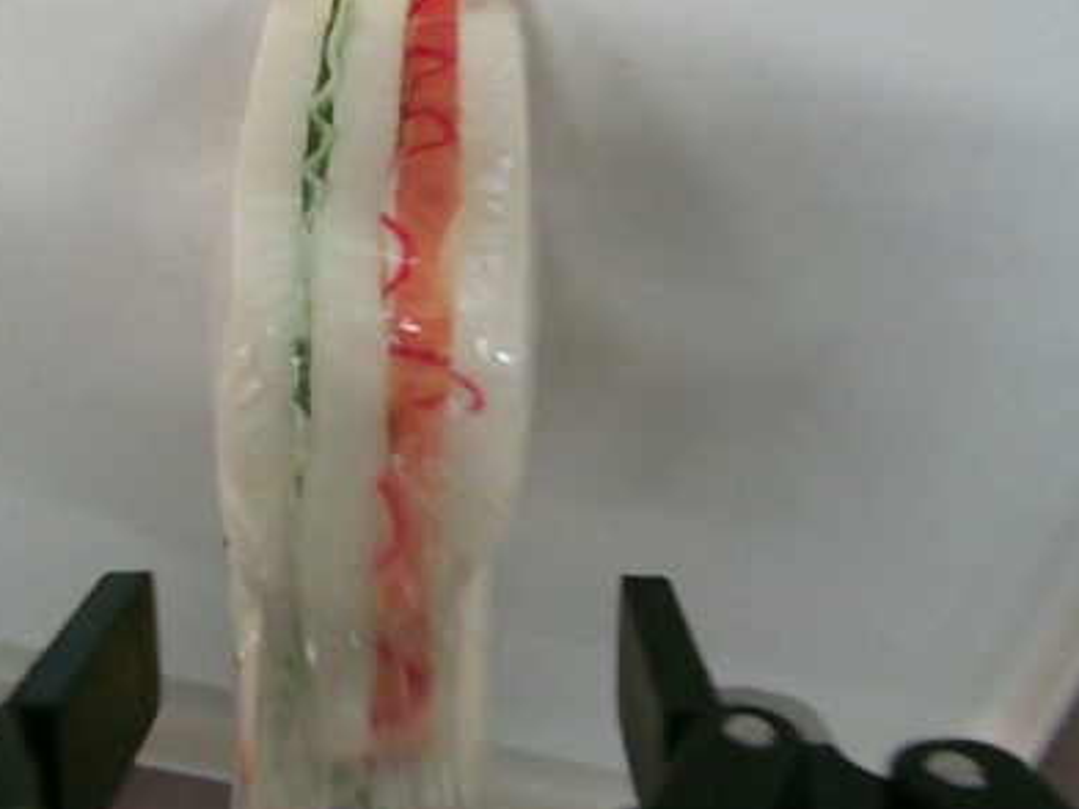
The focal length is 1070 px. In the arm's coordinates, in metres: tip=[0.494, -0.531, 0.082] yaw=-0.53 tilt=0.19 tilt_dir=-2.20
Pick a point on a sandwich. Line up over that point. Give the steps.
Sandwich: pixel (378, 422)
Where the gripper would land: (393, 612)
Offset right in the image ~ -0.003 m
Offset up in the image ~ 0.026 m
Image right, in the arm's axes = (cos(yaw), sin(yaw)) = (cos(-0.53), sin(-0.53)) = (0.863, -0.506)
Image up, in the arm's axes = (-sin(yaw), cos(yaw)) = (0.506, 0.863)
Move = offset right * image right + offset up * image up = -0.003 * (0.863, -0.506) + 0.026 * (0.506, 0.863) = (0.011, 0.024) m
Goal = tip + move = (0.494, -0.531) + (0.011, 0.024) = (0.505, -0.507) m
Distance to move = sqrt(0.011**2 + 0.024**2) = 0.026 m
Lined up already (within 0.02 m)? 0.026 >= 0.02, so no
